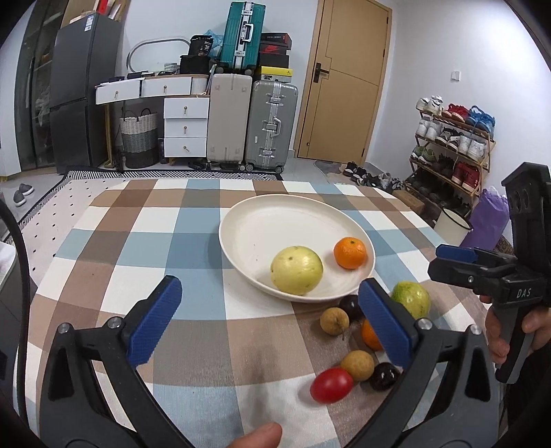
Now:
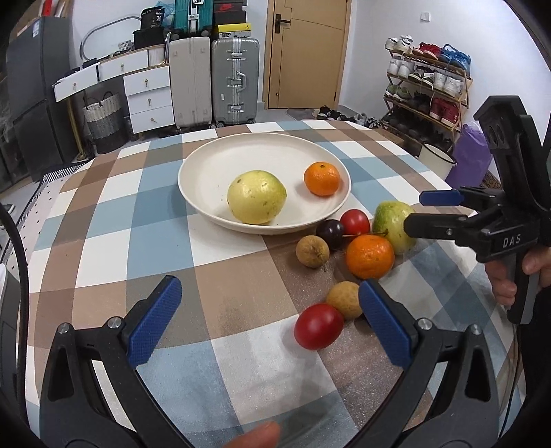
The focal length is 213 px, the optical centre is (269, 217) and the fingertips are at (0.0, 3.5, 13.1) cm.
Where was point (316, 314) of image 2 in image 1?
[330, 376]
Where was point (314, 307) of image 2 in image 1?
[329, 370]
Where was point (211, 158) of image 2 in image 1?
[251, 215]
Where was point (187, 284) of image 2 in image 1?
[218, 334]
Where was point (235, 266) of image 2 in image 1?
[264, 325]
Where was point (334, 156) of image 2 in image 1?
[361, 229]
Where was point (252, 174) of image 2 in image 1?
[298, 252]
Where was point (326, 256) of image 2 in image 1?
[346, 327]
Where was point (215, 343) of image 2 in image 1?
[239, 389]
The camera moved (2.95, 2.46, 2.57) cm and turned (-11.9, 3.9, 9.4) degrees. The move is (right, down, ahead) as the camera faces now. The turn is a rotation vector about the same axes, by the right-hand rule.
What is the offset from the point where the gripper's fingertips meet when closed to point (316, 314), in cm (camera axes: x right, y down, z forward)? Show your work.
Match in image 1: (330, 376)
Lens distortion: too large to triangulate
Estimated depth ≈ 14.3 cm
Right of the camera ≈ 3.4 cm
Down from the camera ≈ 7.2 cm
Offset = (right, down, depth) - fingertips = (3.4, 7.2, 14.3) - (0.0, 3.5, 13.1) = (3.4, 3.7, 1.2) cm
If I closed now, would that point be between the fingertips? no
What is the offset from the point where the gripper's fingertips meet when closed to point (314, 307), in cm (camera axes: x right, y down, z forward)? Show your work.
Match in image 1: (329, 370)
Lens distortion: too large to triangulate
Estimated depth ≈ 15.0 cm
Right of the camera ≈ 3.4 cm
Down from the camera ≈ 7.0 cm
Offset = (right, down, depth) - fingertips = (3.4, 7.0, 15.0) - (0.0, 3.5, 13.1) = (3.4, 3.5, 1.9) cm
If I closed now, would that point be between the fingertips? no
